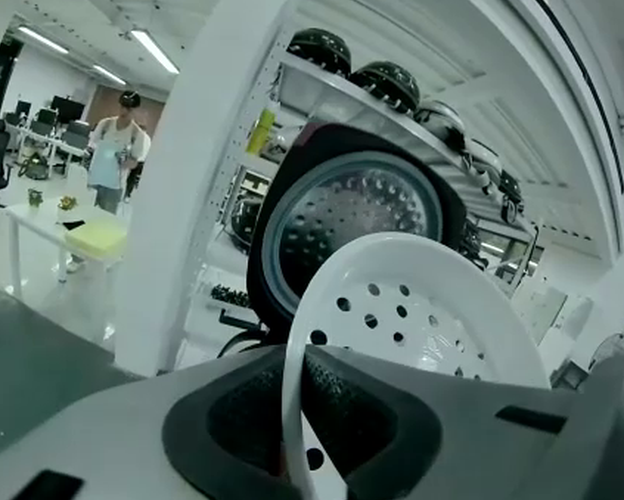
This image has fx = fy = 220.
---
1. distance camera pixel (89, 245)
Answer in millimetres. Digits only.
799
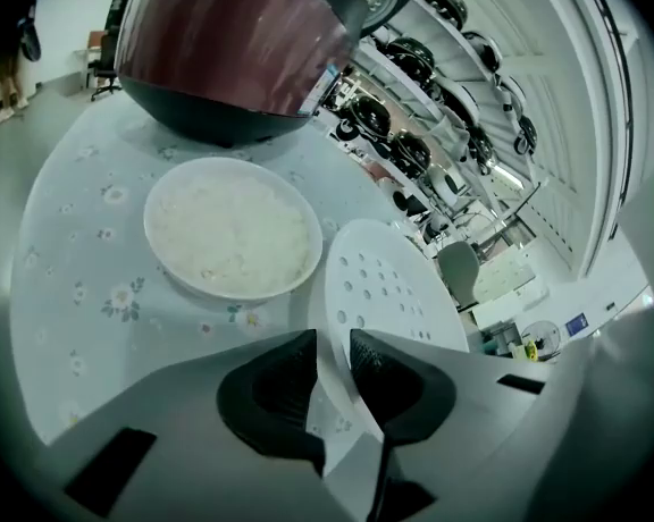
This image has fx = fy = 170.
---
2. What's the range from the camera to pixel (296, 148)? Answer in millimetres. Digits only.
293
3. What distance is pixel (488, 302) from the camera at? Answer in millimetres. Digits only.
2996
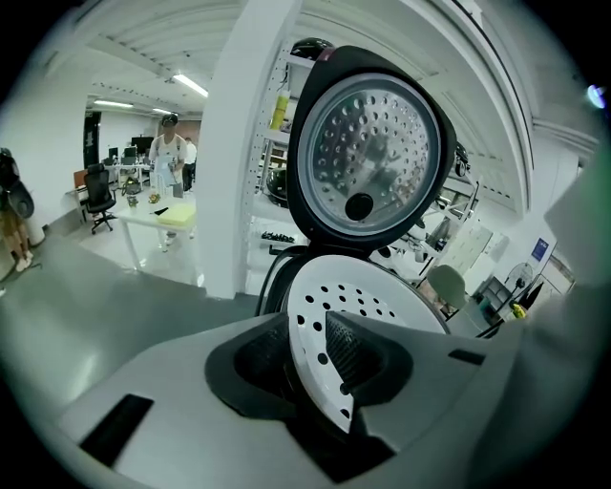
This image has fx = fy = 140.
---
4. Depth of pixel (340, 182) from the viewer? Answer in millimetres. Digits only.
190
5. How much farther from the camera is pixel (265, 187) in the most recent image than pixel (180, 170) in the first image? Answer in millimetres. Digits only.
441
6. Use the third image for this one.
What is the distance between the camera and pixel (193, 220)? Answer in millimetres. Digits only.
987
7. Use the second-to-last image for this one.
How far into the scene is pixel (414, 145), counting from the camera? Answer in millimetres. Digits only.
926
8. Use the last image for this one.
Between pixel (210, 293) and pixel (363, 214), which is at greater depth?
pixel (210, 293)
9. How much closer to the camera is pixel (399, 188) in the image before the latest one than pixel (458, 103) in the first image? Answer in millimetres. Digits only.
288
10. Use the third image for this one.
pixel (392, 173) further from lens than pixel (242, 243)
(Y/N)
N
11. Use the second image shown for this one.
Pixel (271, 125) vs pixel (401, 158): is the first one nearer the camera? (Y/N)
Y
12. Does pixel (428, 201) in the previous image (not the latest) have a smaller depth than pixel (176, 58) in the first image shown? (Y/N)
Y
